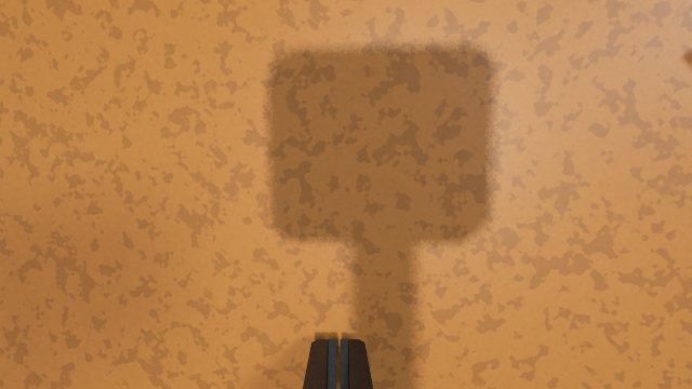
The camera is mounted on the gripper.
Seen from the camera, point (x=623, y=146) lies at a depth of 4 inches.
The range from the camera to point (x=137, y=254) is 4 inches.
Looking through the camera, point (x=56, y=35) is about 4 inches away.
